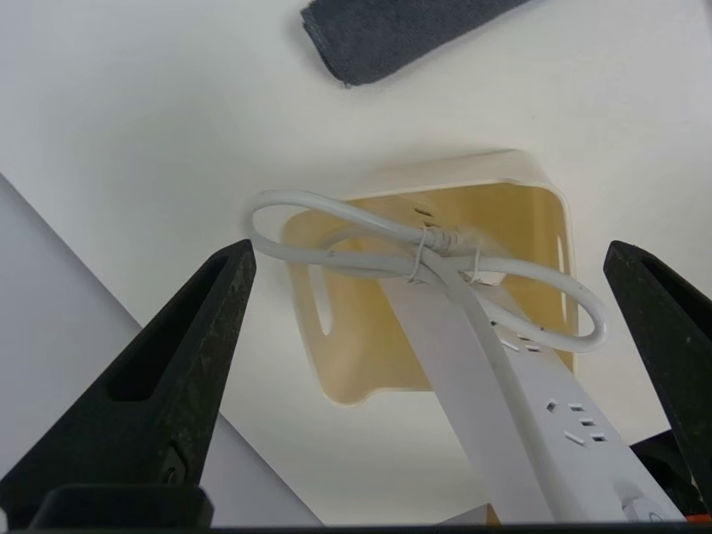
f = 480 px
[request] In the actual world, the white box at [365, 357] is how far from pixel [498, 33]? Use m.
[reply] Around 0.238 metres, point to point.
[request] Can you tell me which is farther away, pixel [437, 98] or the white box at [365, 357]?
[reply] It would be the white box at [365, 357].
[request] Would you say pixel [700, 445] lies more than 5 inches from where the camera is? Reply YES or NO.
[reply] NO
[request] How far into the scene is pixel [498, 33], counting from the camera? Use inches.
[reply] Approximately 10.7 inches.
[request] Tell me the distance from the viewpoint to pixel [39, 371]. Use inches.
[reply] Close to 13.6 inches.
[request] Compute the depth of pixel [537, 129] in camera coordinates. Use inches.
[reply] Roughly 11.1 inches.
